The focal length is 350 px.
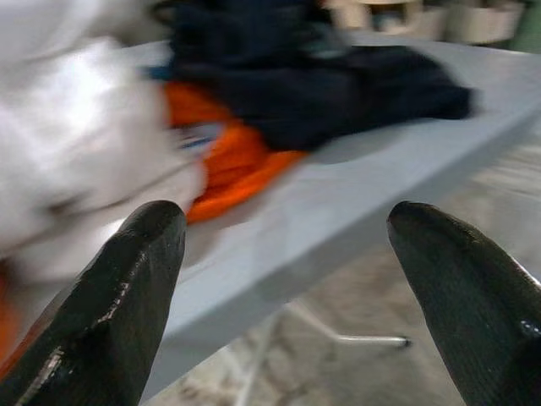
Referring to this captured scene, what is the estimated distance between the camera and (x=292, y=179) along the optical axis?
294 mm

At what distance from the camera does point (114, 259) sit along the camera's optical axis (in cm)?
6.7

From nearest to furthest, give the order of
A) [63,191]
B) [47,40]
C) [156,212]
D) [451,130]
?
[156,212]
[63,191]
[47,40]
[451,130]

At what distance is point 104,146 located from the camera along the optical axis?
0.698 feet

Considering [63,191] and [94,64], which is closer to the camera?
[63,191]

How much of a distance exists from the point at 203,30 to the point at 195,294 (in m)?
0.220

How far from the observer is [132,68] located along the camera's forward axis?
0.249m

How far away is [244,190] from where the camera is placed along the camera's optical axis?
0.866 feet

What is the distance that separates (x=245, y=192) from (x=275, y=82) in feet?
0.292

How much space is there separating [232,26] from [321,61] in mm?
81

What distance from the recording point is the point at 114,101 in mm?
232

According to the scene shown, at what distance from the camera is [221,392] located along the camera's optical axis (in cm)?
84.8

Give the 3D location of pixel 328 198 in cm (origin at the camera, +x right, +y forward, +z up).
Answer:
(4.4, 27.2, 0.4)

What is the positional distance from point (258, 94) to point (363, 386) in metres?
0.800

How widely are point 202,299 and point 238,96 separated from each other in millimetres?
160

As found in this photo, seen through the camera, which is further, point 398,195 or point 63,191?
point 398,195

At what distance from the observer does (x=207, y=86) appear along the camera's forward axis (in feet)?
0.949

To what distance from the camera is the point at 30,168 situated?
0.193 m

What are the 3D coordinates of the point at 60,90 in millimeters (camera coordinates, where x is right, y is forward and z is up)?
(-144, 233, 77)

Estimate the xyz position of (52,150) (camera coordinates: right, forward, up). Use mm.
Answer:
(-130, 203, 31)

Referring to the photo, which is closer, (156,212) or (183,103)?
(156,212)

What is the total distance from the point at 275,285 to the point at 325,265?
4.3 centimetres

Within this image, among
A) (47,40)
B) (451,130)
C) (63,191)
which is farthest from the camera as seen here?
(451,130)
